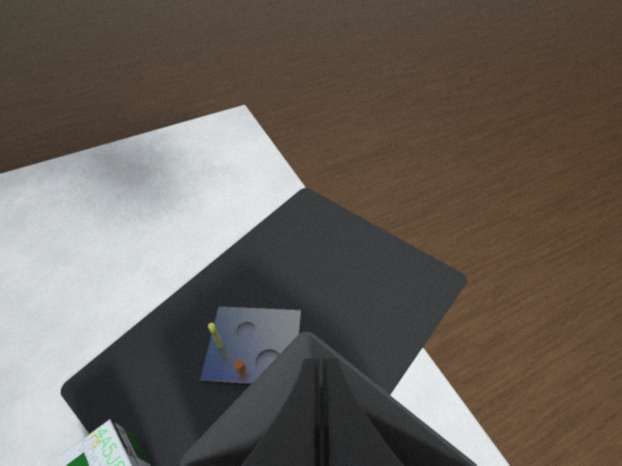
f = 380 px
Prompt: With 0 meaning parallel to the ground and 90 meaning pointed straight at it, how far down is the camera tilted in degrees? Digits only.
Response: 49

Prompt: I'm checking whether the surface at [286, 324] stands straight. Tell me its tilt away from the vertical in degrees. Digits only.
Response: 90

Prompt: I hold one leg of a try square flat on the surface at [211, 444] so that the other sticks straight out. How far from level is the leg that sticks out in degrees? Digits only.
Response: 0

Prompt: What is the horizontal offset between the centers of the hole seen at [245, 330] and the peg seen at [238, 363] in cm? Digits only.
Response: 4

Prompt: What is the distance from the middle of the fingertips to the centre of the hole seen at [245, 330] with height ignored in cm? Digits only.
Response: 16

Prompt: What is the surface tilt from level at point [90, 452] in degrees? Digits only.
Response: 0

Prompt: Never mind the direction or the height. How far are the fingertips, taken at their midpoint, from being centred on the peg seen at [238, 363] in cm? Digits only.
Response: 12

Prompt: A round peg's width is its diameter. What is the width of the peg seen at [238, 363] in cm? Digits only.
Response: 1

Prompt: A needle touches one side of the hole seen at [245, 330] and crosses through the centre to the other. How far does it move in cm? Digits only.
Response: 2

